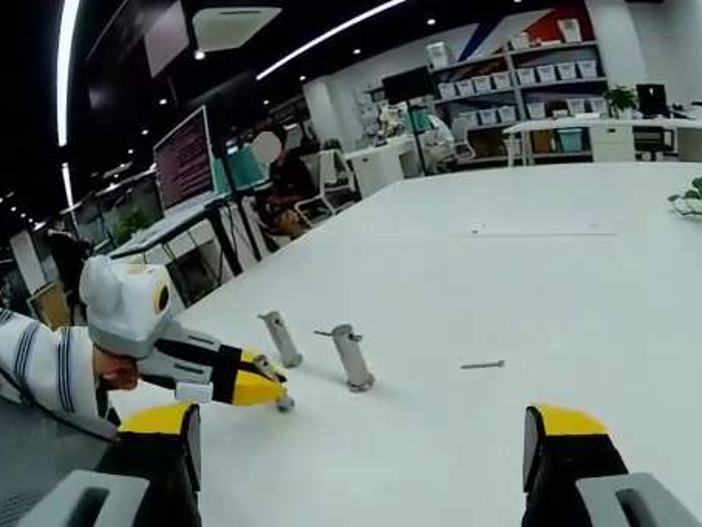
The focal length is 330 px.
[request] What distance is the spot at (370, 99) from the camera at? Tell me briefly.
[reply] It's roughly 5.60 meters from the lens.
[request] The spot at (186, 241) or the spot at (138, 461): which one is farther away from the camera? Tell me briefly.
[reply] The spot at (186, 241), by depth.
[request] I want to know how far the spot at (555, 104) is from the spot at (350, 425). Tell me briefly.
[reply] About 5.14 meters, straight-line.
